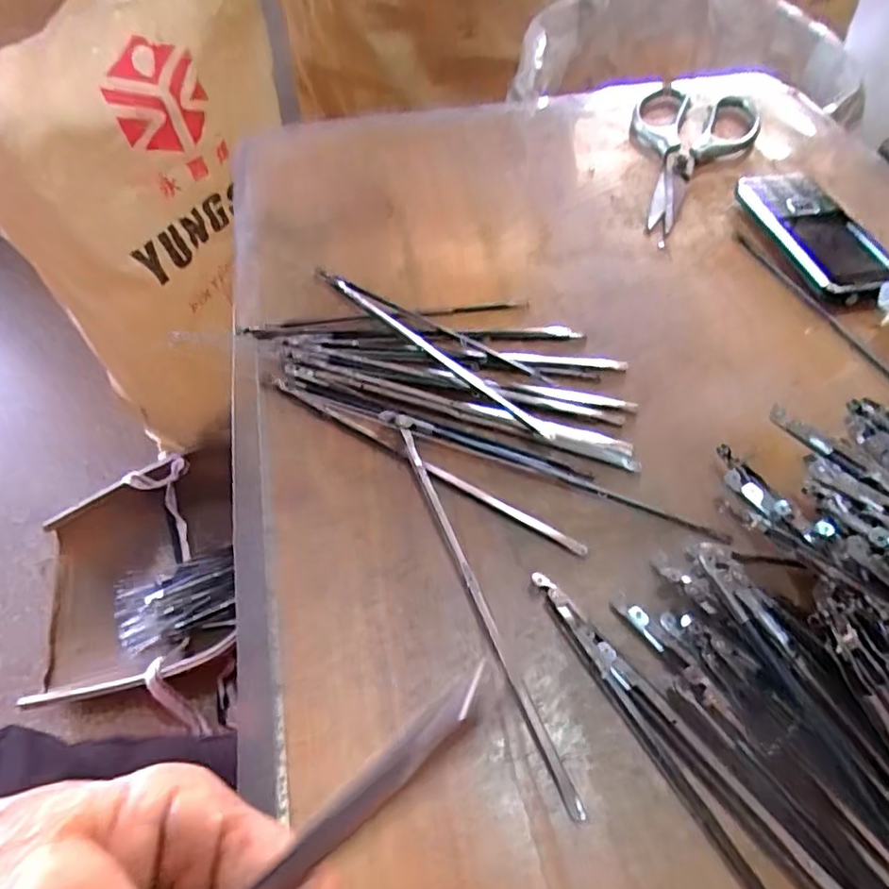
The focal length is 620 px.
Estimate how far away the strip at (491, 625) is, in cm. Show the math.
Edges: (398, 425), (580, 822)
Real span across the line of sight ≈ 18.4 cm
Span in pixels = √((580 − 398)² + (822 − 425)²) = 437 px
Distance from the camera = focal length × real span / span in pixels = 620 × 18.4 / 437 = 26.1 cm
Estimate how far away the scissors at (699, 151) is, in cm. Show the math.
Edges: (664, 85), (664, 247)
Real span across the line of sight ≈ 12.1 cm
Span in pixels = 247 − 85 = 162 px
Distance from the camera = focal length × real span / span in pixels = 620 × 12.1 / 162 = 46.3 cm
